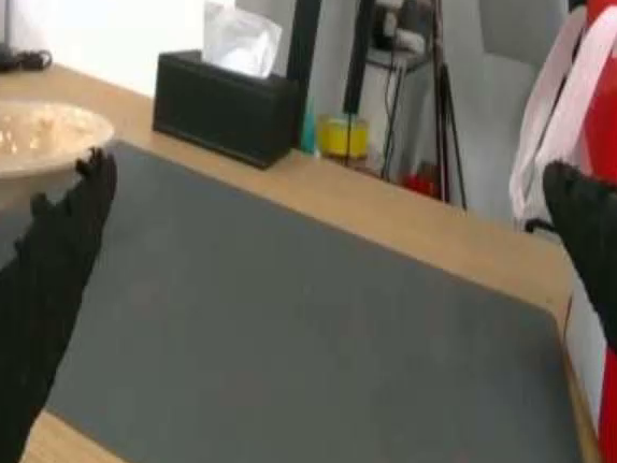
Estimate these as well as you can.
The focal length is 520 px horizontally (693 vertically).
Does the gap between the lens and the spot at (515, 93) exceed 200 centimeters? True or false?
True.
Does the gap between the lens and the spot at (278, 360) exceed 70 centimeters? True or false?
False.
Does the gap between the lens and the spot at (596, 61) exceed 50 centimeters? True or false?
False.
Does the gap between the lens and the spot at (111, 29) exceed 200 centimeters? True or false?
False.
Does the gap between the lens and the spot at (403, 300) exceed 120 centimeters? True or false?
False.
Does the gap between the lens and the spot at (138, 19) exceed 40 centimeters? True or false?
True.
